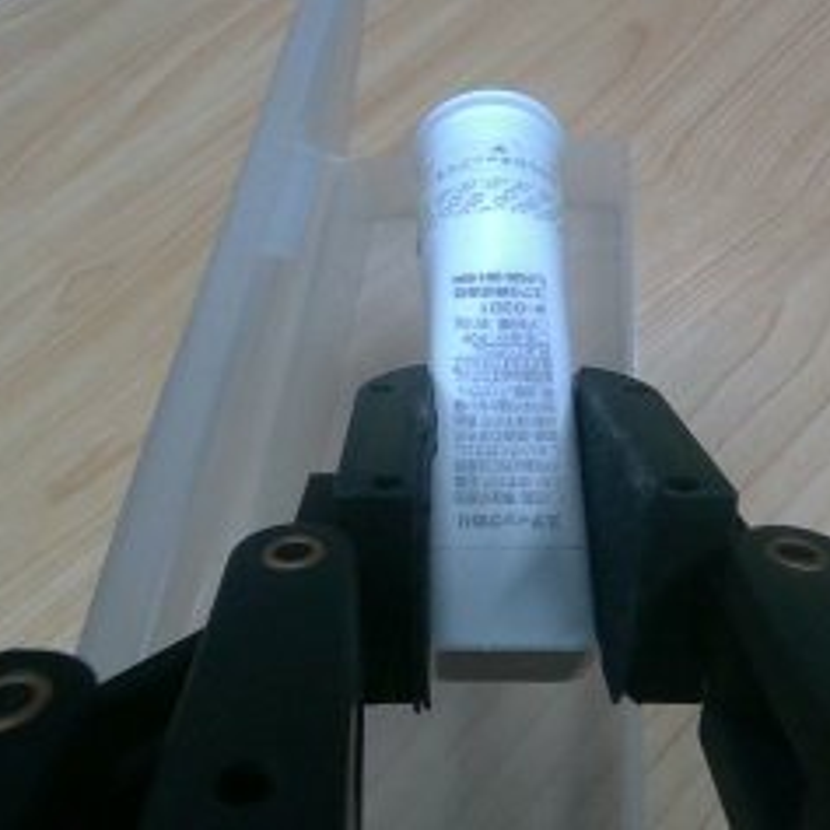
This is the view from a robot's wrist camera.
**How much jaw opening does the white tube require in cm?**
Approx. 1.9 centimetres

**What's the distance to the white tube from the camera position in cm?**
Approx. 10.4 centimetres

